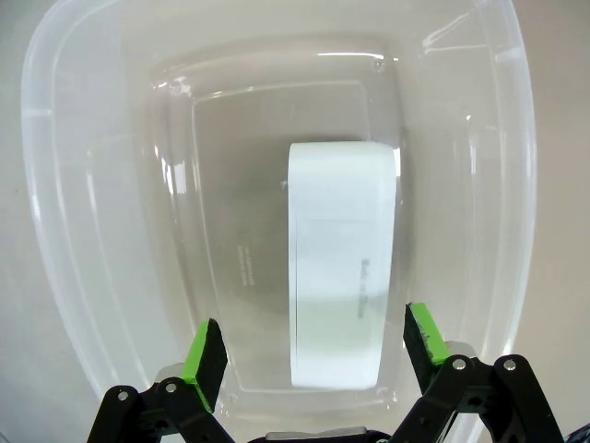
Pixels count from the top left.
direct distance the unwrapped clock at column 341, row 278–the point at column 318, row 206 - 3.5 cm
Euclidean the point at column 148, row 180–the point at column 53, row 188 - 7.9 cm
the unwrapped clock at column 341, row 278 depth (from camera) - 14.9 cm
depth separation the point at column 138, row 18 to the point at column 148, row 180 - 4.4 cm
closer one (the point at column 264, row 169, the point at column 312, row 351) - the point at column 312, row 351
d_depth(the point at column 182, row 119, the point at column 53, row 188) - 7.3 cm
